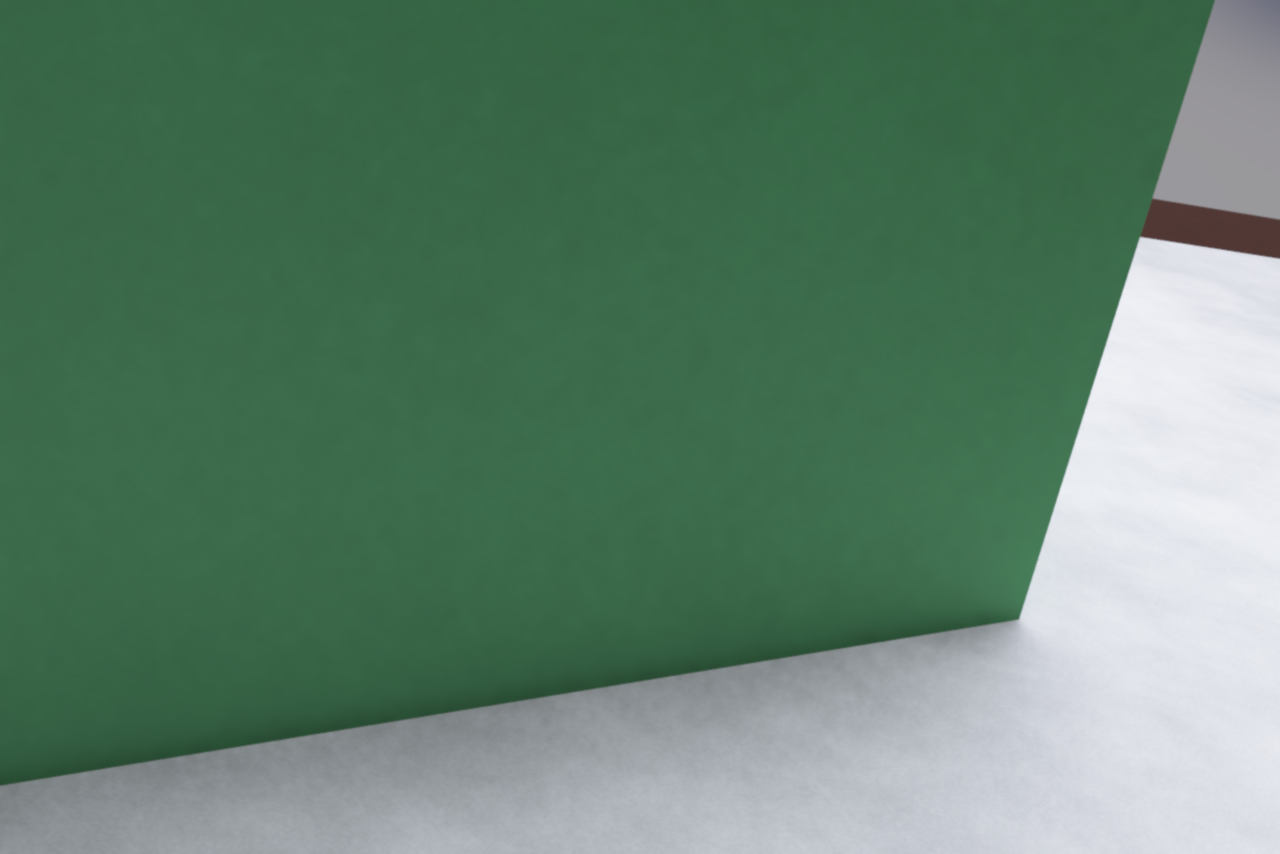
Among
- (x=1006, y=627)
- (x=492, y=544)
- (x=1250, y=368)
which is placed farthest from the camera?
(x=1250, y=368)

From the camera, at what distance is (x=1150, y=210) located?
5350mm

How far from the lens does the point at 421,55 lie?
1.037ft

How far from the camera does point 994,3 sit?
1.286 ft

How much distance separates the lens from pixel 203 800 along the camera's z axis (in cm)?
33.4

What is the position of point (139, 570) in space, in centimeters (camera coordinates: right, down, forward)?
(-8.6, 2.5, 32.4)

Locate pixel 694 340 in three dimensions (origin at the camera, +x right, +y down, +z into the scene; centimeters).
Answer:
(1.1, -1.7, 38.0)

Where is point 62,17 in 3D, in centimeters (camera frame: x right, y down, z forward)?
(-8.5, -6.0, 27.8)

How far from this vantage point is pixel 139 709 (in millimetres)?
336

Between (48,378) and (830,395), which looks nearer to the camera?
(48,378)

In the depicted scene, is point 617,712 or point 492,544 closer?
point 492,544

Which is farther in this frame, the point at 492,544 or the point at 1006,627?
the point at 1006,627

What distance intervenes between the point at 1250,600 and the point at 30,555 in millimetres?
358

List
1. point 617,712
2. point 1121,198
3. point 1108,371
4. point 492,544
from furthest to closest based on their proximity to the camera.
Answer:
point 1108,371 > point 1121,198 > point 617,712 > point 492,544

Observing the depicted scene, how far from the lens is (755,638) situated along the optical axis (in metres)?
0.429

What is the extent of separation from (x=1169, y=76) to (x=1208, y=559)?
0.595ft

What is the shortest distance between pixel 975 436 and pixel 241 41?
0.217 meters

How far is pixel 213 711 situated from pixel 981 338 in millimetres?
194

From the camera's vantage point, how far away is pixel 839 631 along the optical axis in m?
0.446

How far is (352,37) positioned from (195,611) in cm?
10.5

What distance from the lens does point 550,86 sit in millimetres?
334

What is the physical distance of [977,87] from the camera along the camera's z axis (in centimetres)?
39.9

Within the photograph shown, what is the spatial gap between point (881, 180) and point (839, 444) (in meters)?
0.061
